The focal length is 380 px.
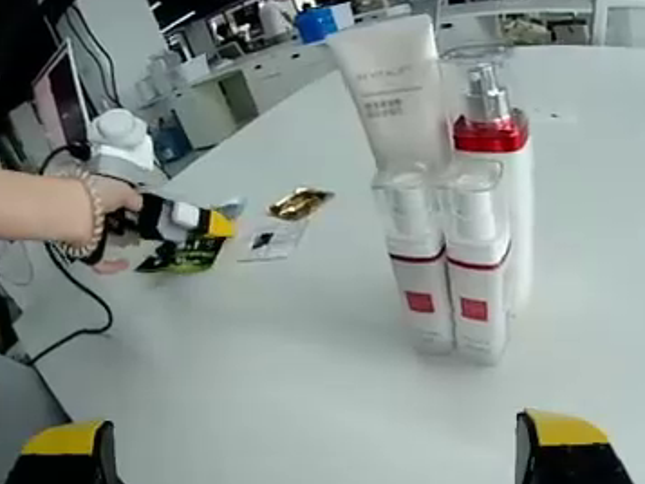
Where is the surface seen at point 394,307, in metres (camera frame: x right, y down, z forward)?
(0.053, 0.048, 0.271)

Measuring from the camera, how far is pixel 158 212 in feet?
1.17

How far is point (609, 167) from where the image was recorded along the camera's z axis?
1.028ft

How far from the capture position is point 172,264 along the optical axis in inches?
16.52

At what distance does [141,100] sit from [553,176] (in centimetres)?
447.3

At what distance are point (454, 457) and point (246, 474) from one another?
0.12 m

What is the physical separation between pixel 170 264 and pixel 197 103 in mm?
3519

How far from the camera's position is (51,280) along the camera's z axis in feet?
1.87

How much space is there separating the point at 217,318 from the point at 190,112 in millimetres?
3732

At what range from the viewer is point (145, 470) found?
21.1 cm

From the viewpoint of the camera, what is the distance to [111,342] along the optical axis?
13.84 inches

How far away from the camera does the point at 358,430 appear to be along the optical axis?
200 mm

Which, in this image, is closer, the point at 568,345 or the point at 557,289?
the point at 568,345

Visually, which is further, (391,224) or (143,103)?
(143,103)

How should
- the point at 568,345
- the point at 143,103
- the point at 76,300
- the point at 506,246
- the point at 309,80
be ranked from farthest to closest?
1. the point at 143,103
2. the point at 309,80
3. the point at 76,300
4. the point at 568,345
5. the point at 506,246

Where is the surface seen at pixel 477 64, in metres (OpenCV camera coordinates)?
(0.073, -0.084, 0.155)

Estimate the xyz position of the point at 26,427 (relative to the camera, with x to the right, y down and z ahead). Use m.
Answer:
(-0.261, 0.161, 0.228)

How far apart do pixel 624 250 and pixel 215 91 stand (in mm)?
3927

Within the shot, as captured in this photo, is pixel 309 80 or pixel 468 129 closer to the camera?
pixel 468 129

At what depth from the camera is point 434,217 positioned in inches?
6.71

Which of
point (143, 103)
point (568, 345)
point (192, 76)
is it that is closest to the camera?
point (568, 345)

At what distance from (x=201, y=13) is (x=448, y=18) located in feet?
14.14

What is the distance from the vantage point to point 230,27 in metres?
4.86
